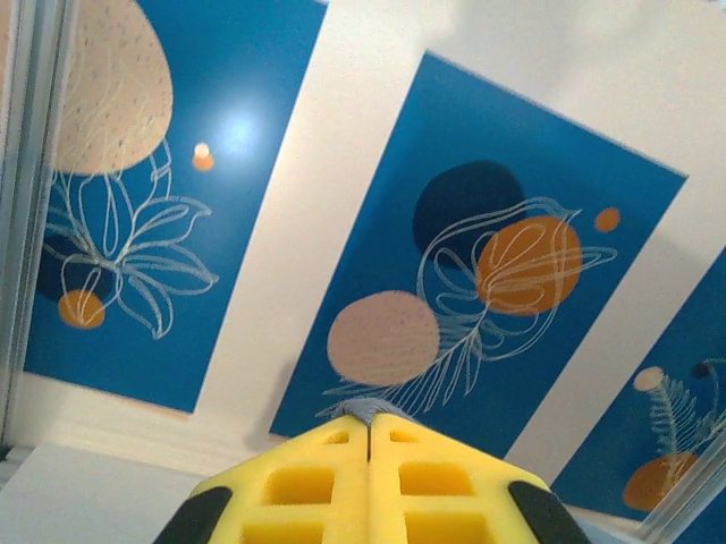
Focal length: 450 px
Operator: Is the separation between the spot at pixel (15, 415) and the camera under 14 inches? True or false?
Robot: False.
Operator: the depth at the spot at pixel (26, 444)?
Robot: 27.4 inches.
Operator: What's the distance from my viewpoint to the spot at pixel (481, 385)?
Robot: 28.7 inches.
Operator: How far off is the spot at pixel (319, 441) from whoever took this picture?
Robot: 3.1 inches.
